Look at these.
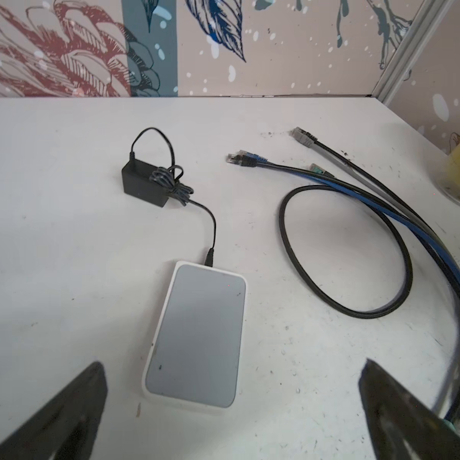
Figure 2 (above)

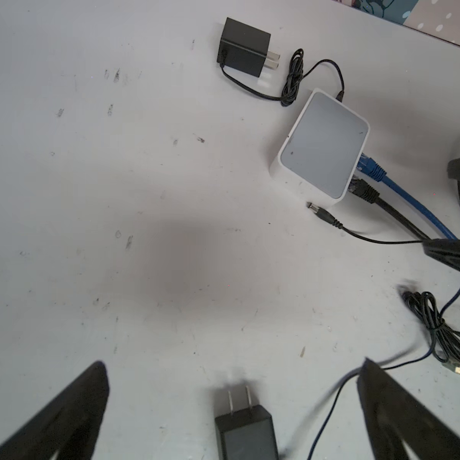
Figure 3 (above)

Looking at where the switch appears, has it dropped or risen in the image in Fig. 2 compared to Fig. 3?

dropped

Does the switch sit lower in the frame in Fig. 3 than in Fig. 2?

no

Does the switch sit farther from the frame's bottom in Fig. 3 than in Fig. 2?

yes

